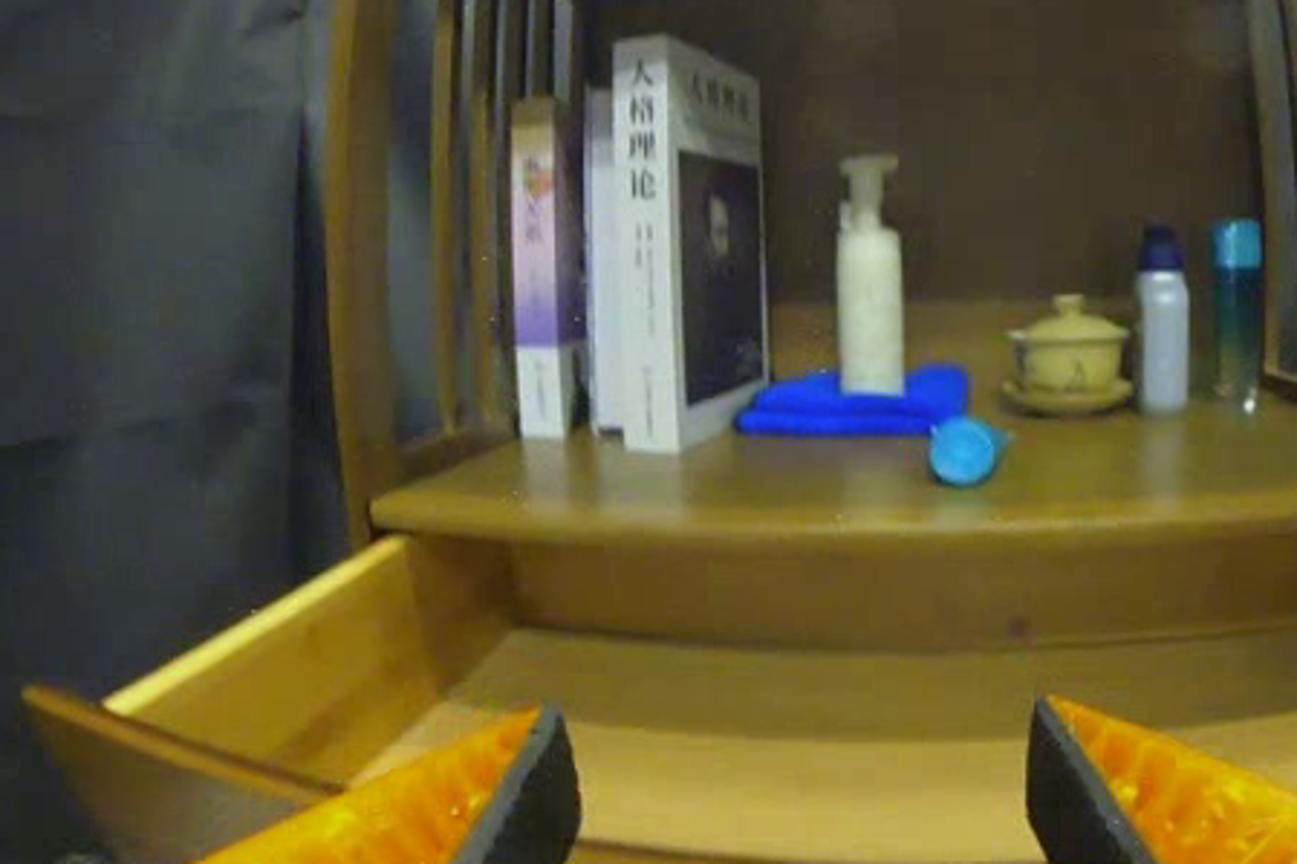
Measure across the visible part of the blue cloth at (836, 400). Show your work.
True size ~ 13.2 cm
Edges: (752, 400), (966, 400)
Apparent size = 966 - 752 = 214 px
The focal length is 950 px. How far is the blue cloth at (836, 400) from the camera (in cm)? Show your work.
Depth = focal length * true size / apparent size = 950 * 13.2 / 214 = 58.6 cm
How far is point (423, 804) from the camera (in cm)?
10.7
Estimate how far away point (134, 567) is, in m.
0.79
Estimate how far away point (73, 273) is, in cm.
77.2
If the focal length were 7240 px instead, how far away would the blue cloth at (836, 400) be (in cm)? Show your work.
Depth = focal length * true size / apparent size = 7240 * 13.2 / 214 = 446.6 cm
